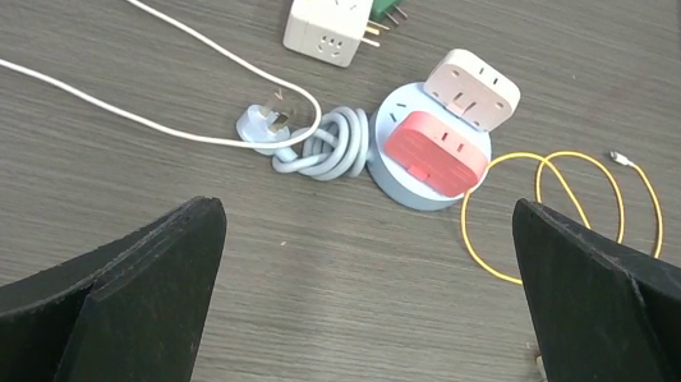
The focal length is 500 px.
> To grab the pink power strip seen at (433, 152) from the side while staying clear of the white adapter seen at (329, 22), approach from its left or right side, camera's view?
Right.
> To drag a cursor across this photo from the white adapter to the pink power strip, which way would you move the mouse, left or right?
Right.
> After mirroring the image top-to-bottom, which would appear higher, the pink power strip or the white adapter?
The pink power strip.
